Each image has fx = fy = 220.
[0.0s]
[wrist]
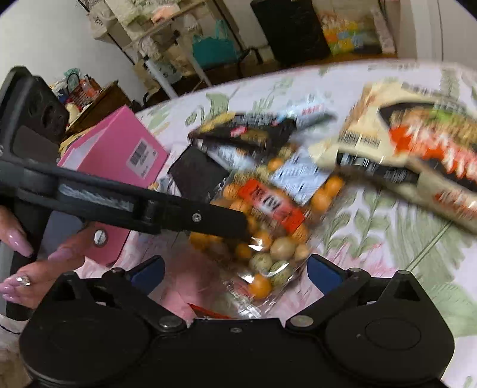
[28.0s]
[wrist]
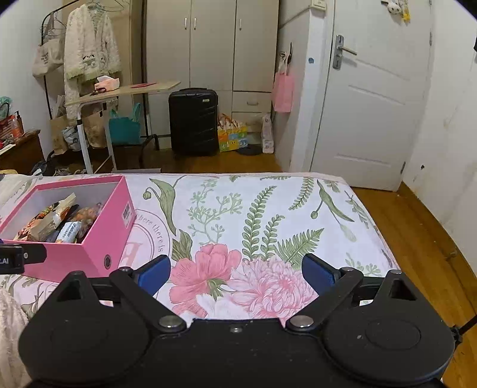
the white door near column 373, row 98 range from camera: 1.099 m.
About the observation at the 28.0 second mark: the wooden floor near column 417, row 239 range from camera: 1.095 m.
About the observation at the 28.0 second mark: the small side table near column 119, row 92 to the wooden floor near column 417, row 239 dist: 1.934 m.
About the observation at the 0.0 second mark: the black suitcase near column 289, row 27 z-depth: 0.989 m.
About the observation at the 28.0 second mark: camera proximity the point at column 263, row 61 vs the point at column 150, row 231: The point at column 150, row 231.
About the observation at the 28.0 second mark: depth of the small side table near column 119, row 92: 0.875 m.
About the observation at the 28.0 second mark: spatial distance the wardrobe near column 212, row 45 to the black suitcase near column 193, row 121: 0.655 m.
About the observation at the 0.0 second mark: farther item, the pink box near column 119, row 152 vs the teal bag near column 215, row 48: The teal bag.
